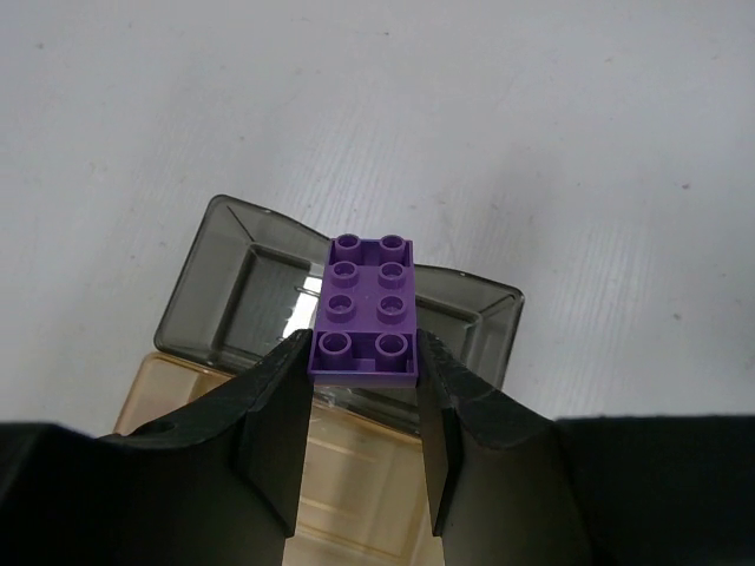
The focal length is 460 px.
How far do the arm's fingertips sit from the purple lego, in cm?
0.8 cm
